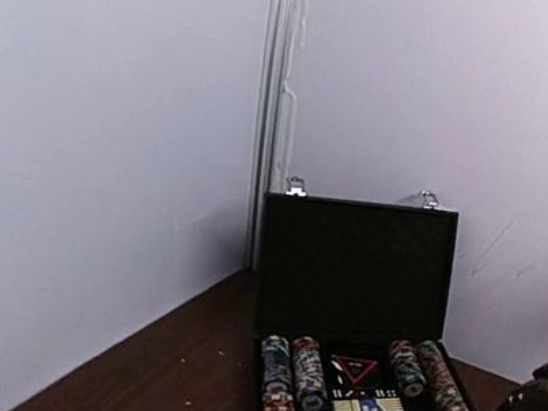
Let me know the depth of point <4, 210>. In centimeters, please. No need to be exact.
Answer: 46 centimeters
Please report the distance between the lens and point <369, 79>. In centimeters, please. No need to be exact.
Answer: 72 centimeters
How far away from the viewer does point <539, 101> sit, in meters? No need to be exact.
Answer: 0.57 meters
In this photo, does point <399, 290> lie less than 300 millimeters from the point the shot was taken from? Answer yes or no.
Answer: No
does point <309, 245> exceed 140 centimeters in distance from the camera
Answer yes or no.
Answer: No
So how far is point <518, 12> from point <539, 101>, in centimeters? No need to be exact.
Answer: 13 centimeters
